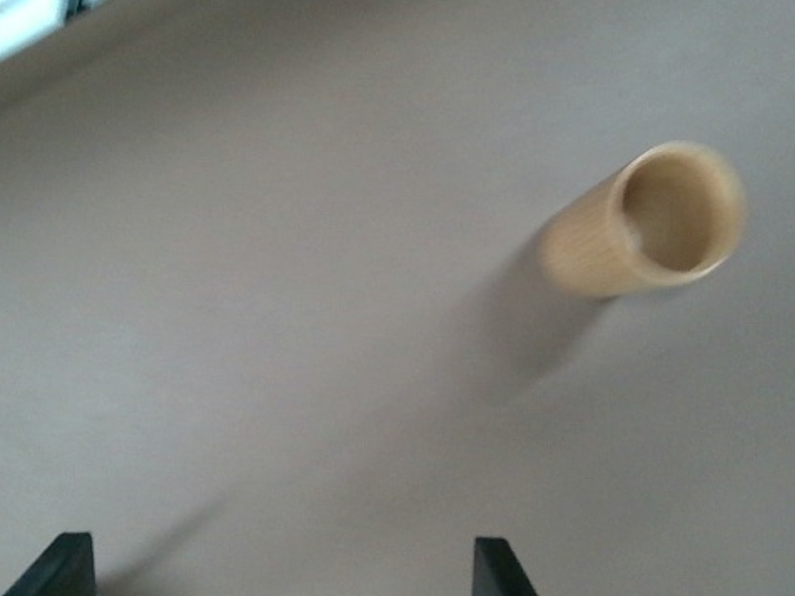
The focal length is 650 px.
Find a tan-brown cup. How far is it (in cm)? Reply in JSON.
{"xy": [647, 222], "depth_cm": 48.1}
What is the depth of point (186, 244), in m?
0.508
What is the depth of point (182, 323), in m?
0.504
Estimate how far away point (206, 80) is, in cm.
51.6
